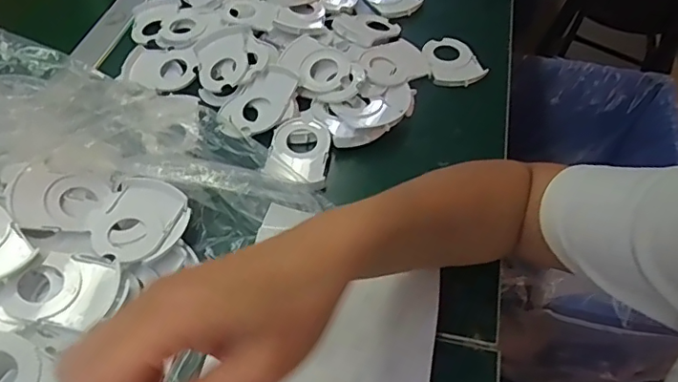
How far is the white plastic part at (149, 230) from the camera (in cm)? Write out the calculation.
Opposite edges: (168, 183), (117, 260)
True size ≈ 7.6 cm
Size in the image = √((168 − 117)² + (260 − 183)²) = 92 px
Focal length ≈ 540 px
Depth = focal length × true size ÷ size in the image = 540 × 7.6 ÷ 92 = 44.6 cm
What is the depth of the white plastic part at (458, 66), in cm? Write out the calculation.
Opposite edges: (429, 69), (488, 69)
True size ≈ 6.6 cm
Size in the image = 488 − 429 = 59 px
Depth = focal length × true size ÷ size in the image = 540 × 6.6 ÷ 59 = 60.4 cm
